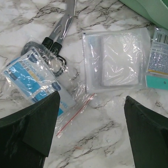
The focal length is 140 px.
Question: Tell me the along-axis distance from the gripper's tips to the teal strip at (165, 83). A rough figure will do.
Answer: Approximately 0.07 m.

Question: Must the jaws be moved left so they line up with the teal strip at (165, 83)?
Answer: No

